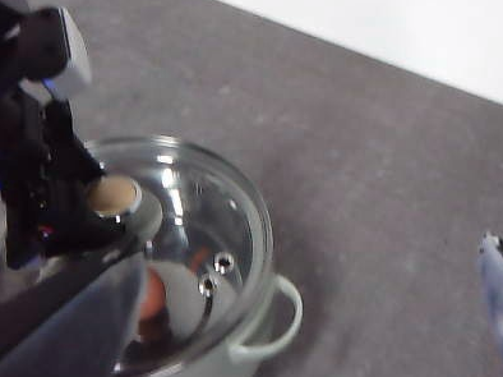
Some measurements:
Q: If you rotated this photo by 180 degrees, would the brown egg at (x=152, y=304) be the higher of the two, compared with the lid at (x=203, y=219)?
A: Yes.
Q: Someone facing the camera is told to glance toward the brown egg at (x=152, y=304). With 12 o'clock straight ahead, should they glance nearer 3 o'clock or 9 o'clock?
A: 3 o'clock.
Q: If each object's y is its pixel distance from the top edge of the image, which is nearer zero, the brown egg at (x=152, y=304) or the lid at (x=203, y=219)?
A: The lid.
Q: If the gripper moved a little to the left in this view, would it get closer to the lid at (x=203, y=219)?
A: Yes.
